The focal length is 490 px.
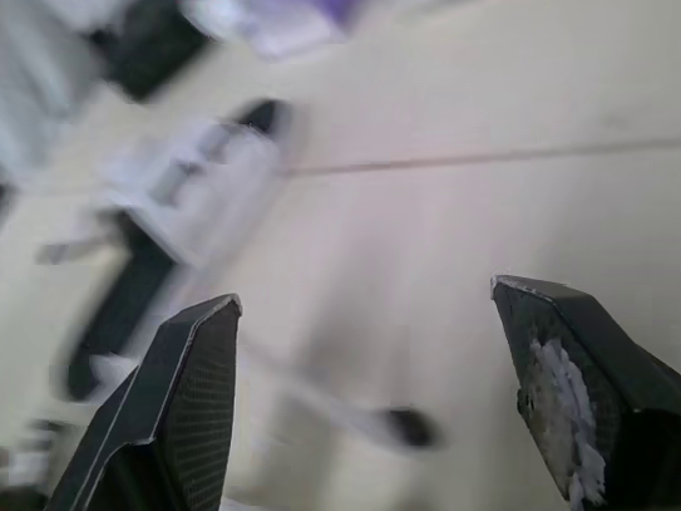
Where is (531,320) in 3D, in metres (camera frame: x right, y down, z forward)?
(0.033, 0.011, 0.084)

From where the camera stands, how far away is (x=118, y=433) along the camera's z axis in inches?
2.35

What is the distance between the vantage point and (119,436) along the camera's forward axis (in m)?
0.059

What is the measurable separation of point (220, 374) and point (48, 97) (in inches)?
43.46

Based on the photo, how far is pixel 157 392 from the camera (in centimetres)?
6.5

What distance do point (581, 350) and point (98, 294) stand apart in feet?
1.311

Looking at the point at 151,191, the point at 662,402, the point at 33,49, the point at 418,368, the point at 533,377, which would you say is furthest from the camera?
the point at 33,49

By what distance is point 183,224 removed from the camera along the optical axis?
12.33 inches

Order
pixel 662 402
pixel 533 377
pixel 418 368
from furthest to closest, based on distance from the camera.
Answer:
1. pixel 418 368
2. pixel 533 377
3. pixel 662 402

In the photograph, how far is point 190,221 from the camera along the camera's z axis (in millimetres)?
316

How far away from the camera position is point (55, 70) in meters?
0.921

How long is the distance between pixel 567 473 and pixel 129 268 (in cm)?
34.4

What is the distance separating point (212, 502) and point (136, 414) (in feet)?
0.072

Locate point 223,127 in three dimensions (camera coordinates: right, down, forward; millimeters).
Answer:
(-80, -87, 334)

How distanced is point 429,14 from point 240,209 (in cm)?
21.5

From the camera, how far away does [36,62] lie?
91.8cm

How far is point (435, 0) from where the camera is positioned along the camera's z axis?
38.9 centimetres

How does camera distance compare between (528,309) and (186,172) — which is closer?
(528,309)

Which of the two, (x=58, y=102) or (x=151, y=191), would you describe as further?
(x=58, y=102)

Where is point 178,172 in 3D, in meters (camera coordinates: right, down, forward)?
(-0.108, -0.055, 0.325)

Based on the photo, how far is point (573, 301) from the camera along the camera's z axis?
0.076 metres

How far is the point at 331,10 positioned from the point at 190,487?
440mm

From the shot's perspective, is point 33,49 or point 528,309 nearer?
point 528,309
